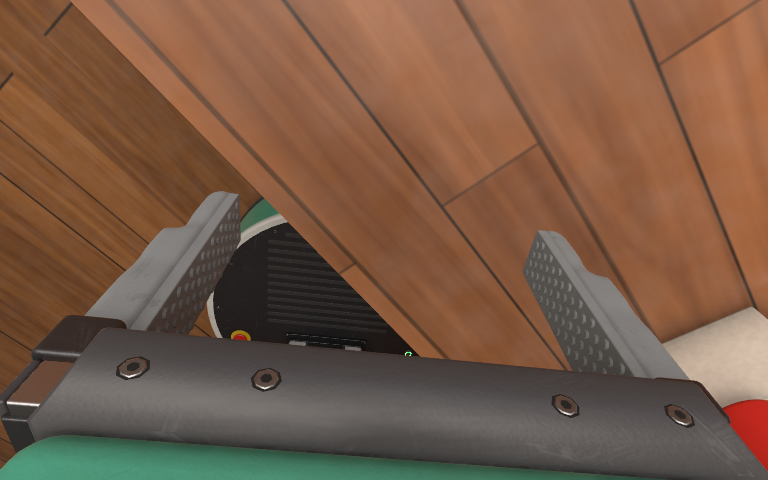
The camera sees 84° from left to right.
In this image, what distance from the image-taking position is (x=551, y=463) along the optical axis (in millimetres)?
64

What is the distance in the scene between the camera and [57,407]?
0.198 feet

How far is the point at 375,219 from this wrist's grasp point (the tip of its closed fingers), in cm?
19.6

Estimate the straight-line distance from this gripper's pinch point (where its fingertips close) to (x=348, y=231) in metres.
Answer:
0.203

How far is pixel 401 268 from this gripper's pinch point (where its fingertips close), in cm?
22.2

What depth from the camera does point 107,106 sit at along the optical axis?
104.3 cm

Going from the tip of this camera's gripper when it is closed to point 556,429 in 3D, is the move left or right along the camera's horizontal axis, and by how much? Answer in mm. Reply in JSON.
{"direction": "right", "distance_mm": 26}

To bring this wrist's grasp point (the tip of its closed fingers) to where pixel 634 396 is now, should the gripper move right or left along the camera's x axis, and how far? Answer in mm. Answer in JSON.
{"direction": "right", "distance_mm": 43}

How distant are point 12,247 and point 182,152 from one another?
0.621 m

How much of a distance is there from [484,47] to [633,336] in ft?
0.786

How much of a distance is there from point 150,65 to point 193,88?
0.100ft

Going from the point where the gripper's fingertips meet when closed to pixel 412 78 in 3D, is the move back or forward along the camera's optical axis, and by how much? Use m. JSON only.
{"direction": "forward", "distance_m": 0.139}

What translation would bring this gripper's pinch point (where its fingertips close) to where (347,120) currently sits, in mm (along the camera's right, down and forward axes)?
(-29, -86, 153)

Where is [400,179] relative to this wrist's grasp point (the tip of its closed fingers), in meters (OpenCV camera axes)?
(0.011, -0.046, 0.177)

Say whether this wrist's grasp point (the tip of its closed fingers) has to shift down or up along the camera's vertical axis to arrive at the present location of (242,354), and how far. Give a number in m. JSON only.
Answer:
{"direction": "down", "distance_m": 0.022}

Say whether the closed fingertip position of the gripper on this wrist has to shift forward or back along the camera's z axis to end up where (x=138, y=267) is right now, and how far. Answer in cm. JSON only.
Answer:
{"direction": "back", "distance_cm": 5.5}

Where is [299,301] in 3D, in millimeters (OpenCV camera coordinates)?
(-197, 143, 1004)

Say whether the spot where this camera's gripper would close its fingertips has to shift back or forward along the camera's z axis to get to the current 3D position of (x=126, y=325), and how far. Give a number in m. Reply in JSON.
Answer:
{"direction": "back", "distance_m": 0.074}

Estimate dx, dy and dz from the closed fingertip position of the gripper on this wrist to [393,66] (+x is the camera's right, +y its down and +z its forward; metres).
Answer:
(0.005, -0.119, 0.135)

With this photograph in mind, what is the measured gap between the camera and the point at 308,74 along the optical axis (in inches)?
11.88
